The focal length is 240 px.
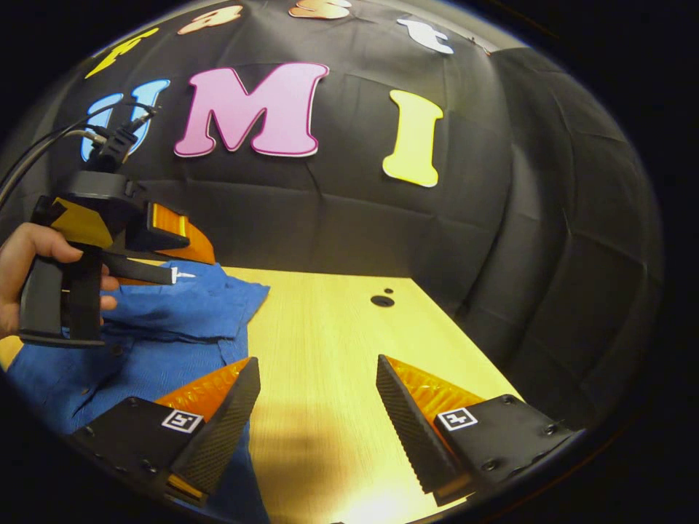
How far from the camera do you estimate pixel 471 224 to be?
2.122 ft

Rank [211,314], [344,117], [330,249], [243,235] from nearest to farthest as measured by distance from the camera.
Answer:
[211,314], [344,117], [243,235], [330,249]

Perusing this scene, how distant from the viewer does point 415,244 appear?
2.098 ft

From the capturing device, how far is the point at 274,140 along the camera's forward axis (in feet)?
1.412

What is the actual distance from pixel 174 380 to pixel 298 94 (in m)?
0.640

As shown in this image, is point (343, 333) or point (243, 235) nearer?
point (343, 333)

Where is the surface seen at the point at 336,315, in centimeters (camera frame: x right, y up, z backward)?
(-2.3, -11.3, -42.4)

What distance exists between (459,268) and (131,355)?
0.862m

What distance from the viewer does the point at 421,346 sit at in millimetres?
363

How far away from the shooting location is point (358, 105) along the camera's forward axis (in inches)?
17.02

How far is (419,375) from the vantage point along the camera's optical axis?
4.41 inches

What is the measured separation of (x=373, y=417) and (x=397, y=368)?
0.520 ft

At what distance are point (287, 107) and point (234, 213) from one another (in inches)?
12.49

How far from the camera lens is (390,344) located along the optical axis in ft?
1.179

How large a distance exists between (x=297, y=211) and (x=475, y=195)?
51.9 centimetres

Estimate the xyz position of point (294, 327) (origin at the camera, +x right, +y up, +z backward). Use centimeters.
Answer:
(-8.9, -12.5, -36.5)

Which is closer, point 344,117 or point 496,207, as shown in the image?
point 344,117

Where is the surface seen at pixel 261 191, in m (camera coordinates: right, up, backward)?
(-0.197, 0.187, -0.488)

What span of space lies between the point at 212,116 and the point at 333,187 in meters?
0.359

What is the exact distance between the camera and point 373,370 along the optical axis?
29.4 cm

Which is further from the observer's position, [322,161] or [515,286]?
[515,286]

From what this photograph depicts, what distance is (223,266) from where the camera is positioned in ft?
1.835

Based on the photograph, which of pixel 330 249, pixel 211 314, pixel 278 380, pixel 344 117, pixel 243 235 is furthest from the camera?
pixel 330 249
